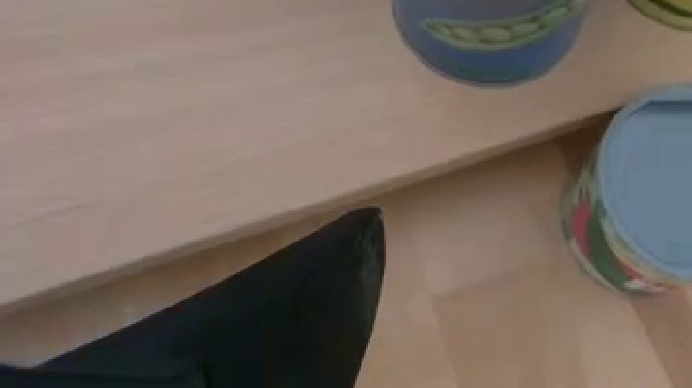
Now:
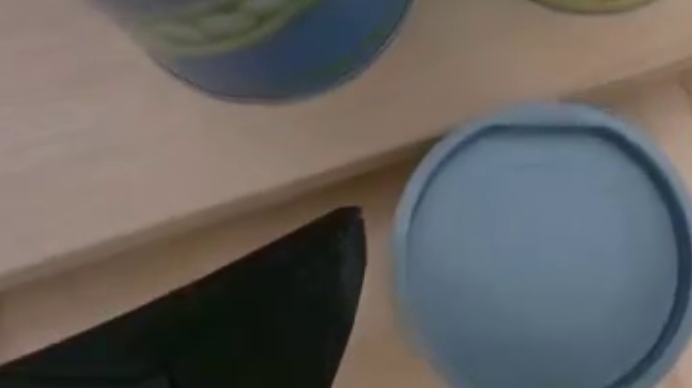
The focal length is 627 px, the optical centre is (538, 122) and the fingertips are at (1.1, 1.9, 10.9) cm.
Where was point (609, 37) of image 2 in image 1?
out of view
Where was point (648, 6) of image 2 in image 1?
out of view
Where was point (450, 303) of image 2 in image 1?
[635, 212]
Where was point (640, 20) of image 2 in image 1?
out of view
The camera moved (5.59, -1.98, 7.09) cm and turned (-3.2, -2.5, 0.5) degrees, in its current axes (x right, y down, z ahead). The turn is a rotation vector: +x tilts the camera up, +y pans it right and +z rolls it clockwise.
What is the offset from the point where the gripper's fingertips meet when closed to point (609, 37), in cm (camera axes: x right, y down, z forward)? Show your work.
Match in image 1: out of view, so can't triangulate
Estimated depth ≈ 15.7 cm
Right of the camera = (x - centre x) * depth / focal length = (609 - 538) * 15.7 / 627 = 1.8 cm
Down from the camera = (y - centre y) * depth / focal length = (37 - 122) * 15.7 / 627 = -2.1 cm
From the fingertips = (right, down, depth) - fingertips = (1.8, -2.1, 15.7) - (1.1, 1.9, 10.9) = (0.7, -4.0, 4.8) cm
If I closed now, would that point be between the fingertips? no
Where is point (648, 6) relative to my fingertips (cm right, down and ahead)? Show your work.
Match in image 1: out of view, so can't triangulate
Estimated depth ≈ 16.1 cm
Right of the camera = (x - centre x) * depth / focal length = (648 - 538) * 16.1 / 627 = 2.8 cm
Down from the camera = (y - centre y) * depth / focal length = (6 - 122) * 16.1 / 627 = -3.0 cm
From the fingertips = (right, down, depth) - fingertips = (2.8, -3.0, 16.1) - (1.1, 1.9, 10.9) = (1.7, -4.9, 5.2) cm
If I closed now, would that point be between the fingertips? no
